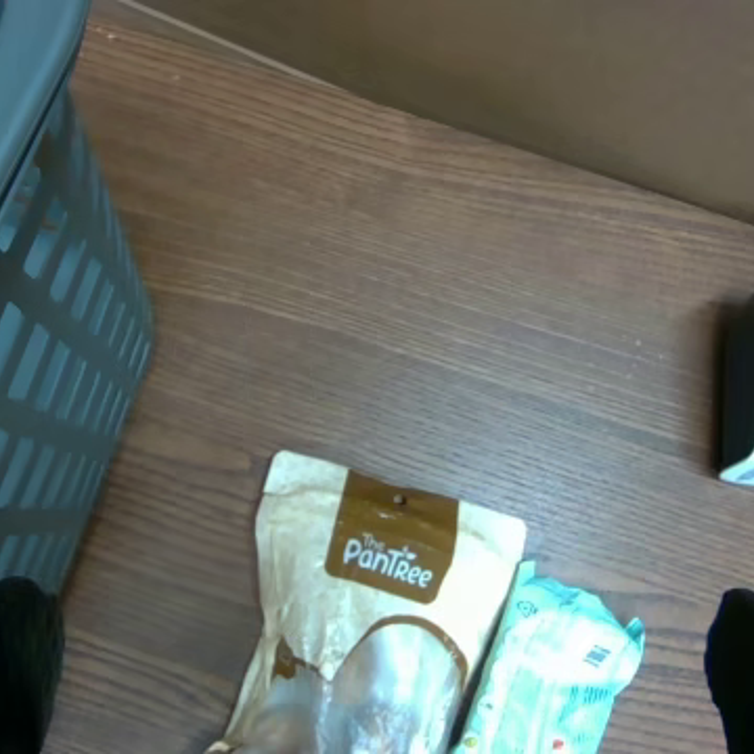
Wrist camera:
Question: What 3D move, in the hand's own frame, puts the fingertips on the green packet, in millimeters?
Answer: 103 right, then 230 down, then 198 forward

